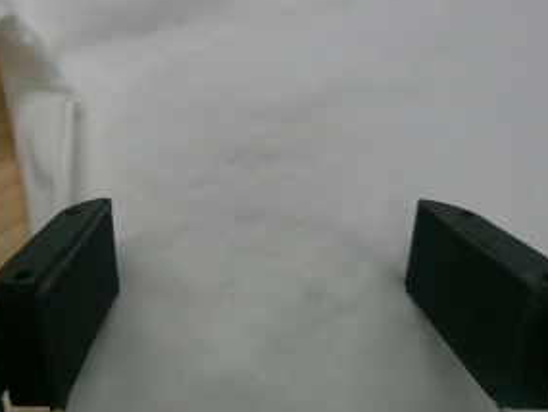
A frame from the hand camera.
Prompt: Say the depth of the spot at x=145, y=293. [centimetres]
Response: 9.8 cm

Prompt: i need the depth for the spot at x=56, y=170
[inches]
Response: 4.3 in

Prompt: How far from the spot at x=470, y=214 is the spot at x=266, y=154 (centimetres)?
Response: 5.6 cm

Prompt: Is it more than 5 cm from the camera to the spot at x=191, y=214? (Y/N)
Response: Y

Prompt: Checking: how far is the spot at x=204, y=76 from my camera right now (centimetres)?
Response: 13.3 cm

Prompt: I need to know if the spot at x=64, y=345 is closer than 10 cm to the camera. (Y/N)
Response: Y

